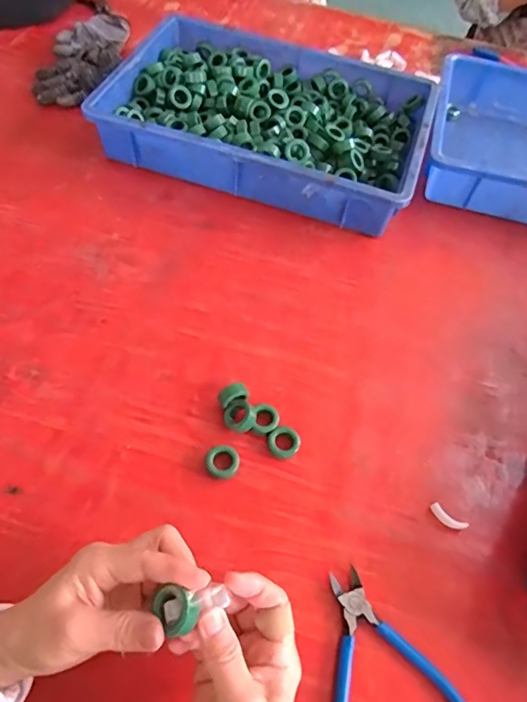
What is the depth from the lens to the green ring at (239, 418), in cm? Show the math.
Edges: (239, 398), (239, 433)
Real size across the line of sight ≈ 3.4 cm
Size in the image = 433 - 398 = 35 px
Focal length ≈ 490 px
Depth = focal length · real size / size in the image = 490 · 3.4 / 35 = 47.6 cm
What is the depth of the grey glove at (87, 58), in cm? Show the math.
Edges: (121, 15), (38, 102)
Real size across the line of sight ≈ 19.9 cm
Size in the image = √((121 - 38)² + (102 - 15)²) = 120 px
Depth = focal length · real size / size in the image = 490 · 19.9 / 120 = 81.3 cm
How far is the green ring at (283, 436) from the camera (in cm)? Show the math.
Edges: (283, 426), (283, 460)
Real size across the line of sight ≈ 3.4 cm
Size in the image = 460 - 426 = 34 px
Depth = focal length · real size / size in the image = 490 · 3.4 / 34 = 49.0 cm
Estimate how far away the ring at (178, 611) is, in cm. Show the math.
Edges: (171, 583), (171, 639)
Real size across the line of sight ≈ 3.5 cm
Size in the image = 639 - 583 = 56 px
Depth = focal length · real size / size in the image = 490 · 3.5 / 56 = 30.6 cm
